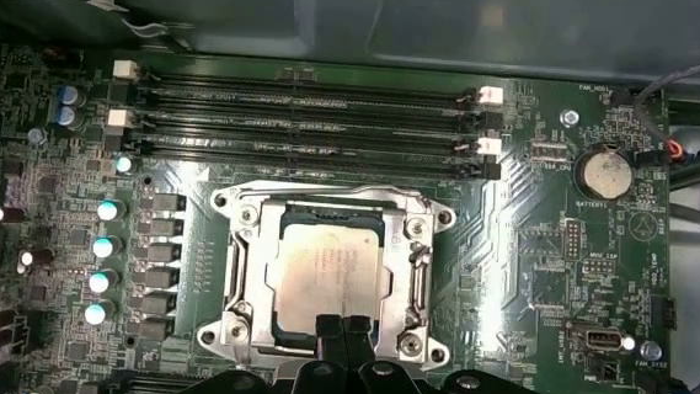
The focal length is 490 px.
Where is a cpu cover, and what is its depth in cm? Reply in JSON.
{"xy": [254, 269], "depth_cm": 19.6}
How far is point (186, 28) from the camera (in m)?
0.202
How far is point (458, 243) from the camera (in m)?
0.203
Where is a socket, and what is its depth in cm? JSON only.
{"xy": [332, 269], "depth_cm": 19.4}
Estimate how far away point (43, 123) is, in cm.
21.0
